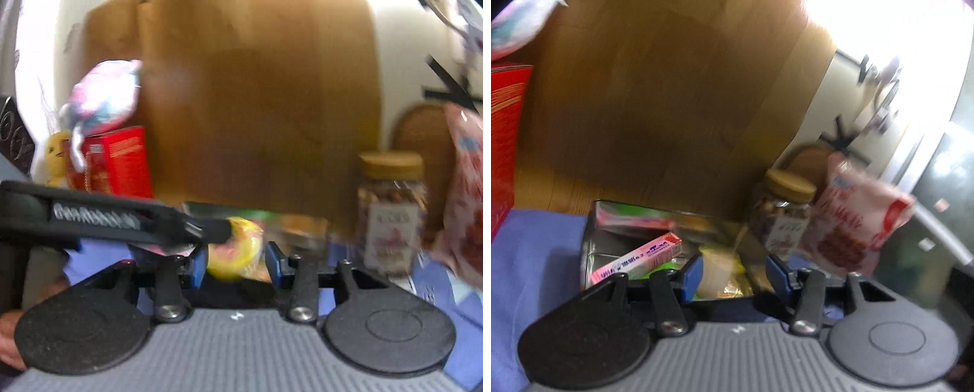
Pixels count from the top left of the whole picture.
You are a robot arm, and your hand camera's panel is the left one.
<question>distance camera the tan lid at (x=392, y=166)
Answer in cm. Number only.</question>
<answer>20.9</answer>
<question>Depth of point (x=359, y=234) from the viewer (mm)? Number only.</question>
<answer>257</answer>
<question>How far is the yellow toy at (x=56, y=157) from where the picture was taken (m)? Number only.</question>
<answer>0.419</answer>
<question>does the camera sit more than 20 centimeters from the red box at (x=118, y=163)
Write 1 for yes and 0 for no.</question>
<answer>1</answer>
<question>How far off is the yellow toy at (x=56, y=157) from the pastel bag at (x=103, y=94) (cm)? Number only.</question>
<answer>25.5</answer>
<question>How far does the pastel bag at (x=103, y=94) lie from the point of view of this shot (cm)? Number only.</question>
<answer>30.8</answer>
